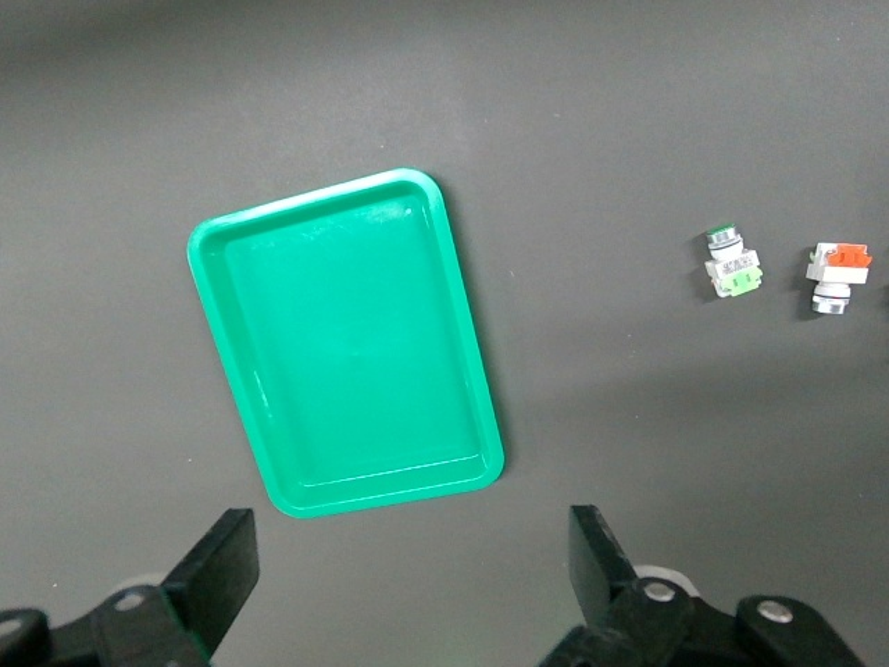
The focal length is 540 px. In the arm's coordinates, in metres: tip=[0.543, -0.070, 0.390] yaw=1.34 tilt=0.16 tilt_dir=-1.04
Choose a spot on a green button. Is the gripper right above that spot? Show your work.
Green button: at (732, 261)
Spot straight below the gripper: (483, 323)
Gap right in the picture ≈ 0.227 m
Gap up in the picture ≈ 0.062 m
Picture right, in the arm's axes = (cos(yaw), sin(yaw)) = (cos(1.34), sin(1.34)) = (0.229, 0.973)
Picture up, in the arm's axes = (-sin(yaw), cos(yaw)) = (-0.973, 0.229)
Move = gap right · picture right + gap up · picture up = 0.227 · (0.229, 0.973) + 0.062 · (-0.973, 0.229) = (-0.008, 0.235) m
Goal = tip + move = (0.543, -0.070) + (-0.008, 0.235) = (0.535, 0.165) m
Distance to move = √((-0.008)² + 0.235²) = 0.235 m
Lined up (within 0.02 m)? 0.235 ≥ 0.02, so no
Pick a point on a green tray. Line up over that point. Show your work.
Green tray: at (346, 342)
Spot straight below the gripper: (483, 323)
Gap right in the picture ≈ -0.143 m
Gap up in the picture ≈ -0.019 m
Picture right, in the arm's axes = (cos(yaw), sin(yaw)) = (cos(1.34), sin(1.34)) = (0.229, 0.973)
Picture up, in the arm's axes = (-sin(yaw), cos(yaw)) = (-0.973, 0.229)
Move = gap right · picture right + gap up · picture up = -0.143 · (0.229, 0.973) + (-0.019) · (-0.973, 0.229) = (-0.014, -0.143) m
Goal = tip + move = (0.543, -0.070) + (-0.014, -0.143) = (0.529, -0.213) m
Distance to move = √((-0.014)² + (-0.143)²) = 0.144 m
Already lined up (within 0.02 m)? 0.144 ≥ 0.02, so no
